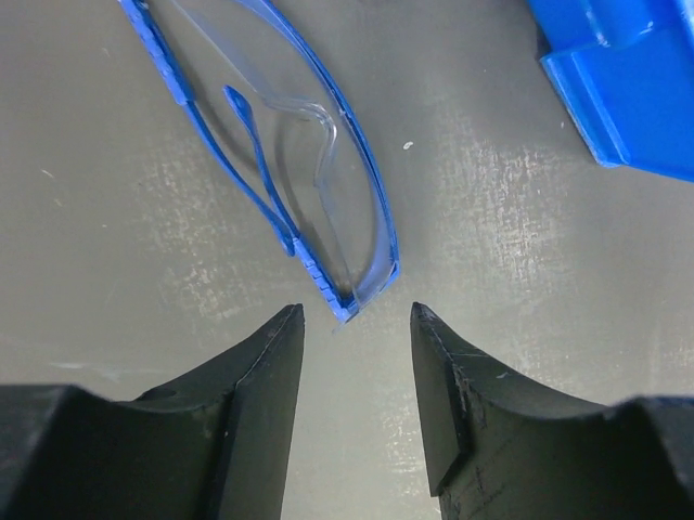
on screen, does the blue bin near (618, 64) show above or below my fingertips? Above
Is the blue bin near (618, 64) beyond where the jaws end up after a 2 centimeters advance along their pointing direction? Yes
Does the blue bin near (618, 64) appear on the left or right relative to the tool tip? Right
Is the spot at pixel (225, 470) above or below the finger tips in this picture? Below
